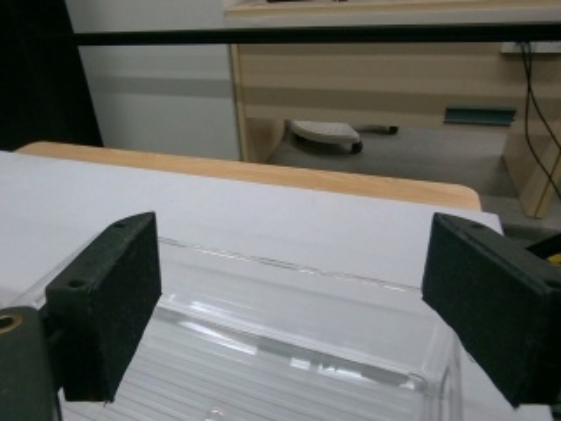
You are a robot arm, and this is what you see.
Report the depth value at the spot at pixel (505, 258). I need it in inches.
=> around 3.0 in
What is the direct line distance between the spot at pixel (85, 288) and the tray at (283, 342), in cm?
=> around 24.7 cm
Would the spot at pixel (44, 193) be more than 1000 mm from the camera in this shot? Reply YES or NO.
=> NO
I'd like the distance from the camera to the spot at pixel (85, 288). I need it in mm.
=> around 62 mm
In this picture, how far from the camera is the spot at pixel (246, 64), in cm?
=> around 144.5 cm
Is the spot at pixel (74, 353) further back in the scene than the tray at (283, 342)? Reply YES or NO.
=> NO
